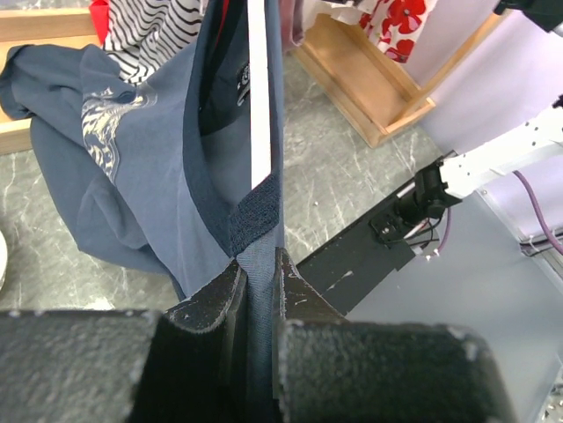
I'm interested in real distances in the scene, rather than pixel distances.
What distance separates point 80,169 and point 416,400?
0.567 meters

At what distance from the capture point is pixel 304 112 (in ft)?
2.559

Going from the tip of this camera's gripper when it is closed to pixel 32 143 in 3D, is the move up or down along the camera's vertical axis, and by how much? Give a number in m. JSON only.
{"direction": "up", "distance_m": 0.124}

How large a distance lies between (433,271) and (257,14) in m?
0.692

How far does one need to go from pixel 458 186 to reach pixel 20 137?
27.78 inches

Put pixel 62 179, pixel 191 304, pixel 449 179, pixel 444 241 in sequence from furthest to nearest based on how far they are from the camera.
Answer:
1. pixel 444 241
2. pixel 449 179
3. pixel 62 179
4. pixel 191 304

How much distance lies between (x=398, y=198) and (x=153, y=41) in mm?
568

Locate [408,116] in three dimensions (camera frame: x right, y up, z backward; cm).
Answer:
(30.7, 23.2, -82.0)

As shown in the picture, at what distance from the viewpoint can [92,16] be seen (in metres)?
0.630

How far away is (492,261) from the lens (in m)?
0.789

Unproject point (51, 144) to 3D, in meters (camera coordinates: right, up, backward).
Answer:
(-0.341, 0.102, -0.507)

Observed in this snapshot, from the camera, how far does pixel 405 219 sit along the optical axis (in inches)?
28.29

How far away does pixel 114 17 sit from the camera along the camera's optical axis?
61.1 centimetres

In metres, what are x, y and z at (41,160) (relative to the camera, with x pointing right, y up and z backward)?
(-0.354, 0.078, -0.505)

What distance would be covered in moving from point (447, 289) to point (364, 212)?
0.762ft

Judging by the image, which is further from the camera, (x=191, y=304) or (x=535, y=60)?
(x=535, y=60)

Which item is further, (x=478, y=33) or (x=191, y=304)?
(x=478, y=33)

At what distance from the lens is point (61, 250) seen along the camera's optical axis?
49.7cm

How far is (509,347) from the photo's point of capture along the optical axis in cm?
70.4

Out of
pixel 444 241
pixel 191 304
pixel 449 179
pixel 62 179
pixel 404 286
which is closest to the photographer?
pixel 191 304

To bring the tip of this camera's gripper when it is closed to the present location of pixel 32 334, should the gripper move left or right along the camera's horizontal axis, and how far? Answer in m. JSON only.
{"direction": "left", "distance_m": 0.018}

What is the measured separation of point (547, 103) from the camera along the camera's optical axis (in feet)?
2.332

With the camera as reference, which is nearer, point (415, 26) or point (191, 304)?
point (191, 304)

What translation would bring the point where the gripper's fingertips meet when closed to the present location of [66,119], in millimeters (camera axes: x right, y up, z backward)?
(-311, 157, -356)

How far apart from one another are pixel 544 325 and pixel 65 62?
107.8 centimetres

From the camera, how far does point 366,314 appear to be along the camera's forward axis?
620 millimetres

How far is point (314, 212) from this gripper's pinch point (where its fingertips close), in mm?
532
